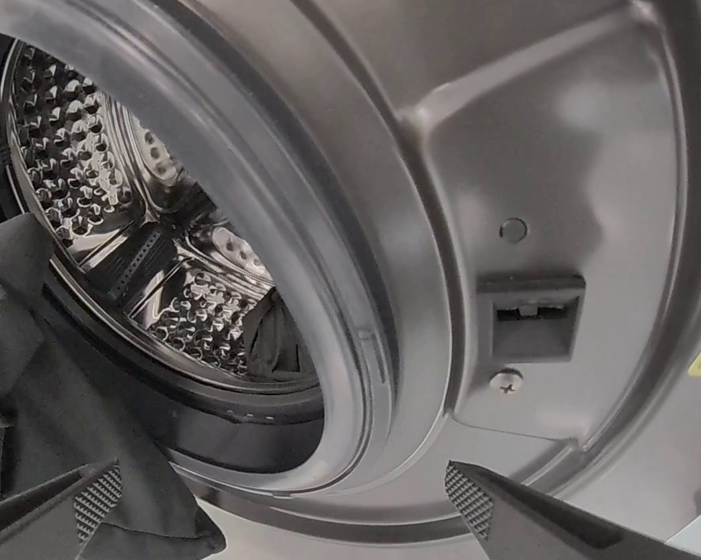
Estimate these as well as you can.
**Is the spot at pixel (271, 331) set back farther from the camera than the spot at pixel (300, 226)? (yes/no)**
yes

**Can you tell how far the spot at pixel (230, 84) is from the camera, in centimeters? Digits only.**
5.7

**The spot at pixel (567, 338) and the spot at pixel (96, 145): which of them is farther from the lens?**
spot at pixel (96, 145)

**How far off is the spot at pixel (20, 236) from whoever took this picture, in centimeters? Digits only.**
13.1

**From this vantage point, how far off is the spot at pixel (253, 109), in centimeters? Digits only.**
6.0

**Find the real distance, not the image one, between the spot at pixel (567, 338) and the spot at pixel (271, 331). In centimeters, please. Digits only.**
36.3

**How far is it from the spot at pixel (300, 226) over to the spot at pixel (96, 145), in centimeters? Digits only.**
46.1

